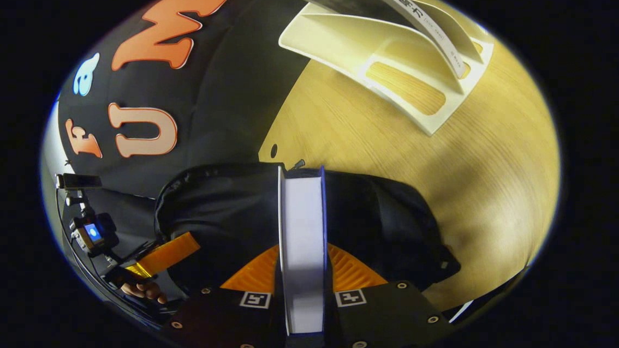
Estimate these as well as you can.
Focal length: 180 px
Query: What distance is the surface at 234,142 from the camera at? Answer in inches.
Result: About 27.1 inches.
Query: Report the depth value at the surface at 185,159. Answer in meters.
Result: It's roughly 0.626 meters from the lens.
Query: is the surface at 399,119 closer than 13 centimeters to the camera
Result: no
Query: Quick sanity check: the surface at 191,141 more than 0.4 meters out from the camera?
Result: yes
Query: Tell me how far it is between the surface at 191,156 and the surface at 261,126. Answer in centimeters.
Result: 34.3 centimeters or so.
